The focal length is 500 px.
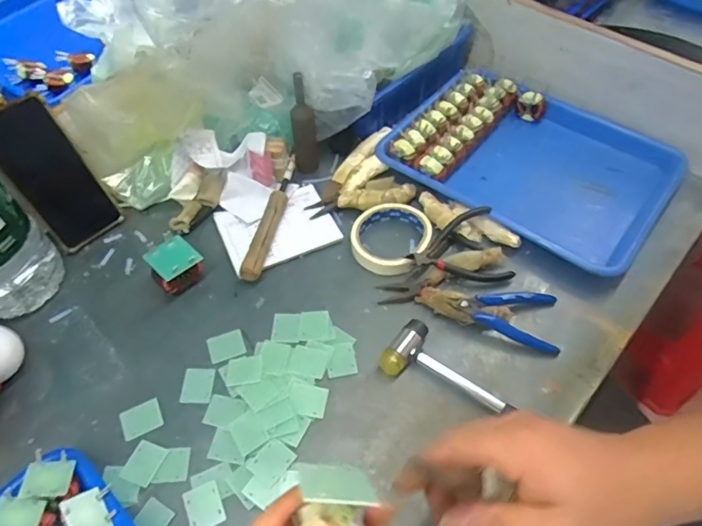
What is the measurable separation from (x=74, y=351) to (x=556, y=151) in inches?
25.43

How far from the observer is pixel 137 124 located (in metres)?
0.578

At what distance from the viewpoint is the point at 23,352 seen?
507 mm

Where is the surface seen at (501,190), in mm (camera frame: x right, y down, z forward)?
(188, -91, 633)

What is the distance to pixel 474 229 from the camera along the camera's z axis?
23.79 inches

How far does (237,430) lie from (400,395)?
159 millimetres

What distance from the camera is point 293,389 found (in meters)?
0.489

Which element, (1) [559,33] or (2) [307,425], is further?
(1) [559,33]

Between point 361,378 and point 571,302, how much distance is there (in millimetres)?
247

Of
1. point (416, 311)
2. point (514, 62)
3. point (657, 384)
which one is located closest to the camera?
point (416, 311)

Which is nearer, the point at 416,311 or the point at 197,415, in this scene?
the point at 197,415

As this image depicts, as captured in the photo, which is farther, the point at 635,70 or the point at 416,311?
the point at 635,70

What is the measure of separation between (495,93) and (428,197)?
0.210 m

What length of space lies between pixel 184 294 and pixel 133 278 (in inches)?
2.59

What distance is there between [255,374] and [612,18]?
0.914 meters

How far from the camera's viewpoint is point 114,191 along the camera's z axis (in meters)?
0.626

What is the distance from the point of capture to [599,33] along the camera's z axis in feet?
2.112

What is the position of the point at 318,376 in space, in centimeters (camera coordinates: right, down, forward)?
(-3.3, 11.3, 50.0)

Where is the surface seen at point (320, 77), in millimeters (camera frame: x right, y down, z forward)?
(-35, -211, 573)

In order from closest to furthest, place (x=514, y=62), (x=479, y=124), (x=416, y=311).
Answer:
(x=416, y=311)
(x=479, y=124)
(x=514, y=62)

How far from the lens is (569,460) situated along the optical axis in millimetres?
287

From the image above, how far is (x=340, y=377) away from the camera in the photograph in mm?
501

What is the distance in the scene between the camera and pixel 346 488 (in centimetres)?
22.4
